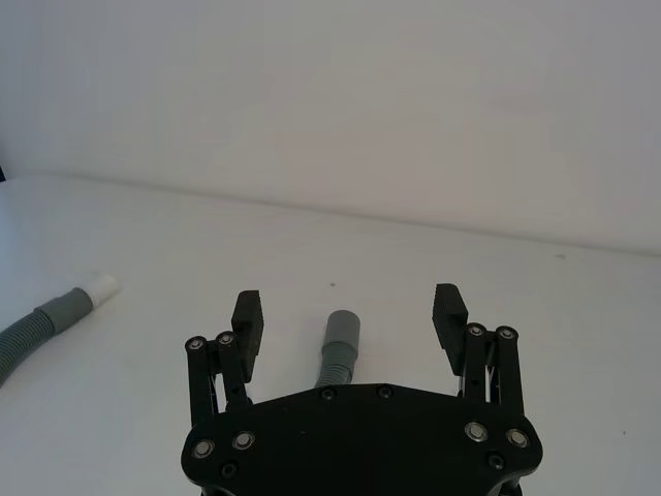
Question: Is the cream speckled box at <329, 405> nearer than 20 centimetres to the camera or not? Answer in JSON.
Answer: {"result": null}

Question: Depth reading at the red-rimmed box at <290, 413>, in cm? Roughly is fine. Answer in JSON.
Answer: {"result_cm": null}

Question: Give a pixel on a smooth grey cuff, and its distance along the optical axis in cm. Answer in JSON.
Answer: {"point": [341, 326], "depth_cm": 32}

